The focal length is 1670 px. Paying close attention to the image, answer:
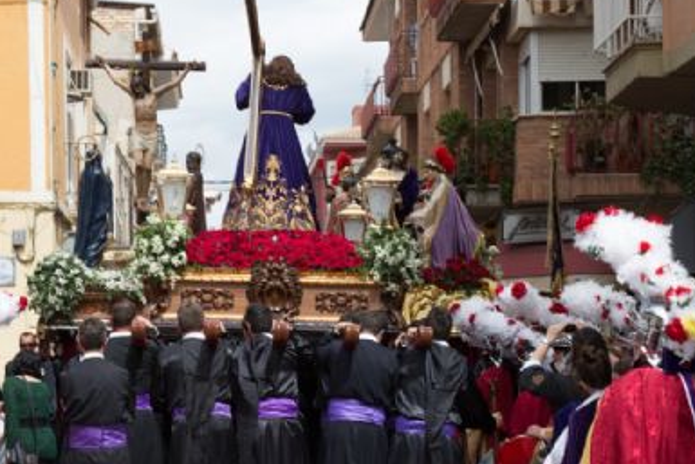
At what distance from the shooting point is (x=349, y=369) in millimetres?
12292

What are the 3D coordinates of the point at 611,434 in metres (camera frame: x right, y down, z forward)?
(1.20, 0.92, 7.63)

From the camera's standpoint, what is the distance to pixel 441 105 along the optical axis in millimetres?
33035

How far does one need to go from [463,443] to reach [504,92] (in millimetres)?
14825

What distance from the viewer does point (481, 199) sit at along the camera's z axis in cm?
2607

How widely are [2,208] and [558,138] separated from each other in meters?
8.23

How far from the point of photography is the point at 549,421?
11.9 m

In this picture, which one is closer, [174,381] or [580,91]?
[174,381]

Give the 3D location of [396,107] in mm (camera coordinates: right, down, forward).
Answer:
(1103, -2824, 38084)

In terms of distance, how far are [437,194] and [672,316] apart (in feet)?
28.3

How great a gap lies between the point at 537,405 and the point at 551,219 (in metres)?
7.54

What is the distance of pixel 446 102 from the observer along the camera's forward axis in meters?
32.3

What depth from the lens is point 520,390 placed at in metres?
12.1

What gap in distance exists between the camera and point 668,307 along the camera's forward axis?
7.63 m

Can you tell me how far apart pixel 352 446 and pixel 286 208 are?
482cm

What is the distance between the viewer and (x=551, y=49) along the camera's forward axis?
25.2m

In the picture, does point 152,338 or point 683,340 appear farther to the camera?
point 152,338

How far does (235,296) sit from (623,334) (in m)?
6.37

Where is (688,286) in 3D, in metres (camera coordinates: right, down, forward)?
(1.54, 0.25, 7.62)

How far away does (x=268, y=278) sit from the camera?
14190 millimetres

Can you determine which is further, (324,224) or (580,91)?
(580,91)

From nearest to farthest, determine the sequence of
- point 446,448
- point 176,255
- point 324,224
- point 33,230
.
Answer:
point 446,448
point 176,255
point 324,224
point 33,230

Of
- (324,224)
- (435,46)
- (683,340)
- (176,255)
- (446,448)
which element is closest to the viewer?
(683,340)
